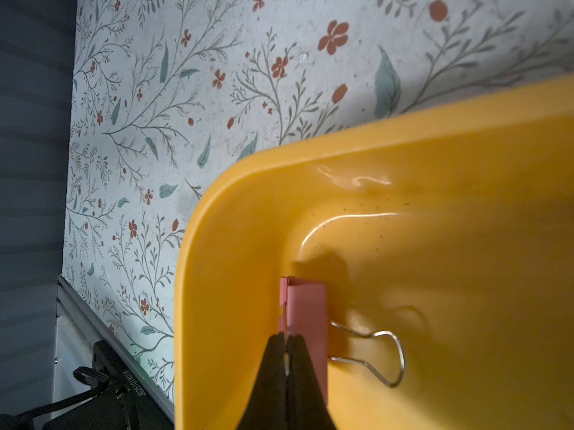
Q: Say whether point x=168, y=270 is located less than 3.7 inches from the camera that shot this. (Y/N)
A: N
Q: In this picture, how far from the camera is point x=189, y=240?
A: 3.5 inches
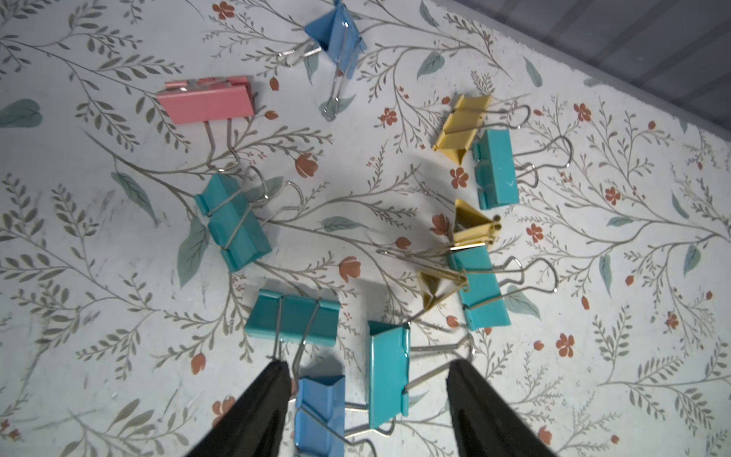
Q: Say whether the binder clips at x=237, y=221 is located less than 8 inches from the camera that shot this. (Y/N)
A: Y
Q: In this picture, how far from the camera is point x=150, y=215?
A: 6.2 inches
